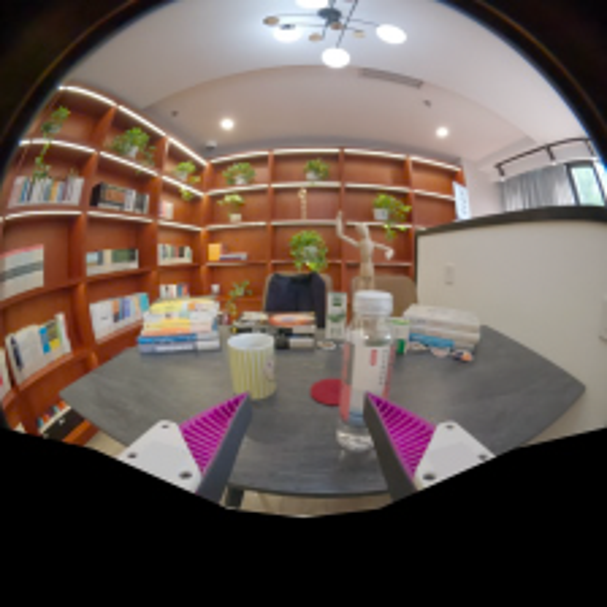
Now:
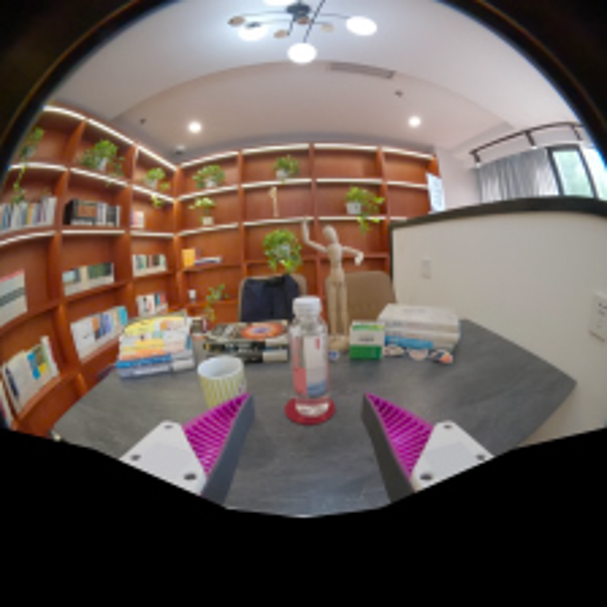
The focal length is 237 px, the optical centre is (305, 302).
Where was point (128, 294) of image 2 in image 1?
[151, 281]
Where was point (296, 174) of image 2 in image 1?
[326, 178]
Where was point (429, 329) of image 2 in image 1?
[451, 328]
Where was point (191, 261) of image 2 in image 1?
[216, 255]
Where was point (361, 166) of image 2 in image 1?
[390, 174]
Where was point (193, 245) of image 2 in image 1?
[220, 240]
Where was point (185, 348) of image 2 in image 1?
[211, 329]
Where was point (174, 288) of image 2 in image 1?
[198, 281]
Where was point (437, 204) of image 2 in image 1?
[462, 213]
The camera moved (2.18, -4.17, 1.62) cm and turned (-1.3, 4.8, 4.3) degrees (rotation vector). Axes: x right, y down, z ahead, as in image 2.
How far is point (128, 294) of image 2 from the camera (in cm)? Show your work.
Match in image 1: (151, 281)
Lens distortion: too large to triangulate
Depth by eye ≈ 159.9 cm
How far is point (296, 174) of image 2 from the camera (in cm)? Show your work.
Match in image 1: (326, 178)
Lens distortion: too large to triangulate
Depth by eye ≈ 237.6 cm
